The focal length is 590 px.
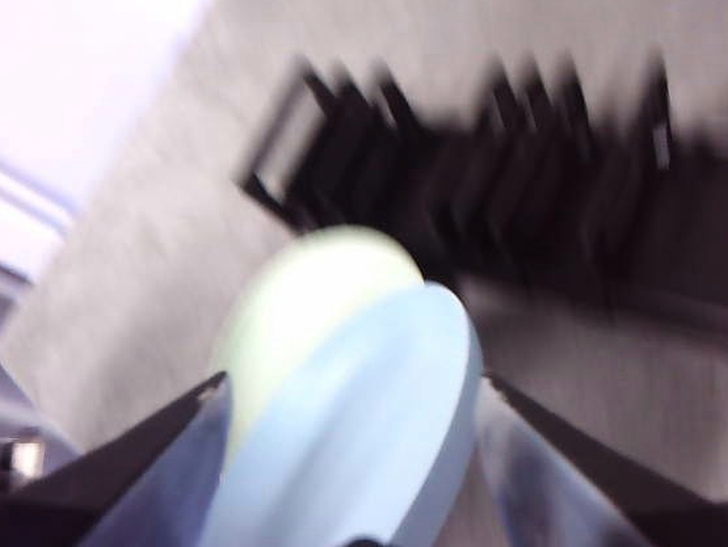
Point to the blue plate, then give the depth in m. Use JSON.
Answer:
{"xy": [358, 458], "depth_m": 0.315}

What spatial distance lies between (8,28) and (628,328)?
115.8cm

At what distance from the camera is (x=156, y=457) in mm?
80

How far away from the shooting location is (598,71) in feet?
1.417

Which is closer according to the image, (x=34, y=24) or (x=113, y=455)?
(x=113, y=455)

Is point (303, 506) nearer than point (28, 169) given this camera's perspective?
Yes

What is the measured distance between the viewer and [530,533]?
2.82 inches

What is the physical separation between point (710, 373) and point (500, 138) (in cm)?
16.7

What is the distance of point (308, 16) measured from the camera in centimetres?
70.3

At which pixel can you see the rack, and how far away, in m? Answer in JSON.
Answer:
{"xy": [516, 182], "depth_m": 0.327}

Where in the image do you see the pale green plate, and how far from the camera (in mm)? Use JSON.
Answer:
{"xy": [307, 289], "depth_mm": 455}

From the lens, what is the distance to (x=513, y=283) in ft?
1.205

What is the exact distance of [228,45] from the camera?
31.31 inches

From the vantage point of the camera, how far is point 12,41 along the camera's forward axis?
1.060m

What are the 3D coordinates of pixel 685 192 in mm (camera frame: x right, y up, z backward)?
(187, 47, -348)

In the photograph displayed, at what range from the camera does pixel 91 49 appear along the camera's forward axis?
43.62 inches

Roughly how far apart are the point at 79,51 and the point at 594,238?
1111 mm

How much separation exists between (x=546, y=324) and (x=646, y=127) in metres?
0.125

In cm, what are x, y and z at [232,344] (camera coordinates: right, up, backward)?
(-10.4, -5.6, -46.5)

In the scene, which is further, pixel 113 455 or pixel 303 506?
pixel 303 506
